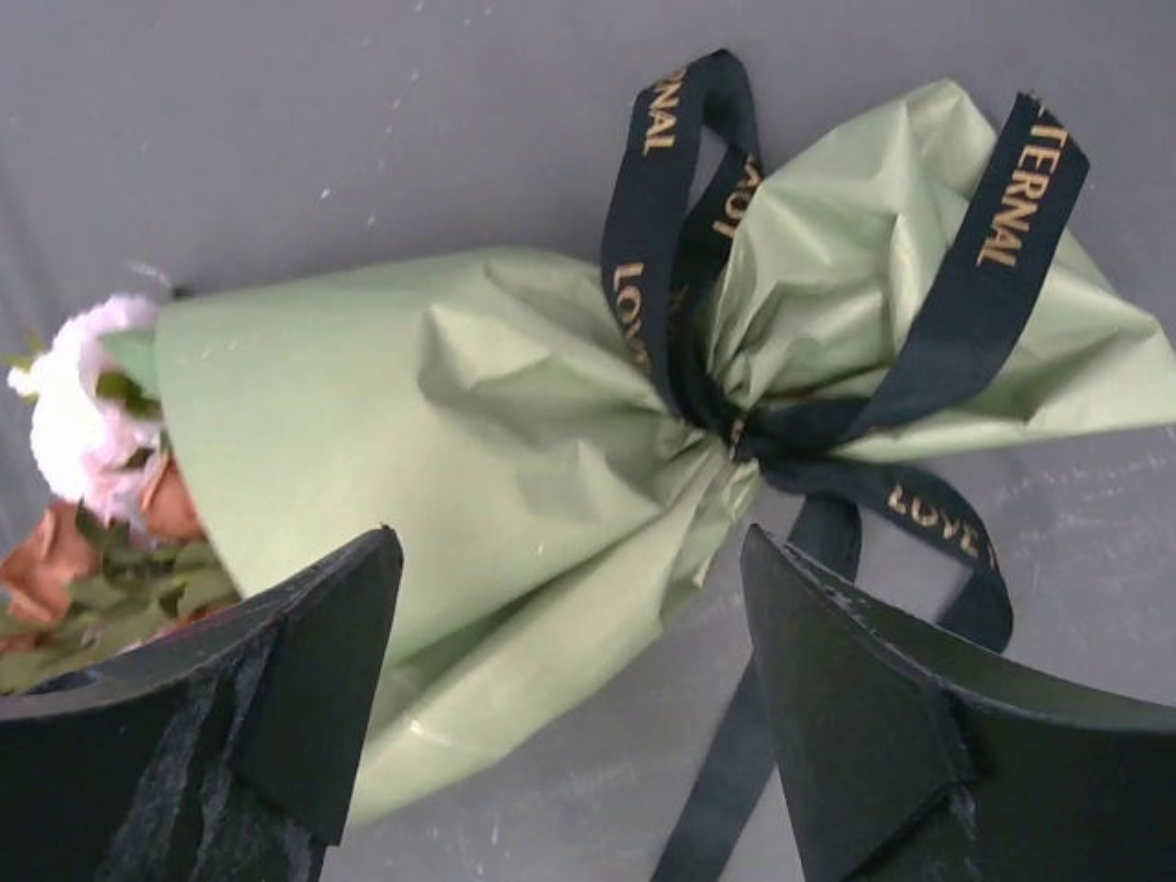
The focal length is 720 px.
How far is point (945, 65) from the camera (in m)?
0.239
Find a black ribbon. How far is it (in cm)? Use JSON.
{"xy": [667, 248], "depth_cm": 22.1}
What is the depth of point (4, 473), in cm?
44.4
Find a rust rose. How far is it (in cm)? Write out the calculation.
Position in the image: (39, 574)
Edge pixels: (10, 615), (79, 534)
Span in pixels = sqrt((79 - 10)^2 + (615 - 534)^2) = 106 px
Actual span ≈ 4.5 cm
Depth = focal length * actual span / span in pixels = 720 * 4.5 / 106 = 30.6 cm
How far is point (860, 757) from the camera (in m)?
0.088
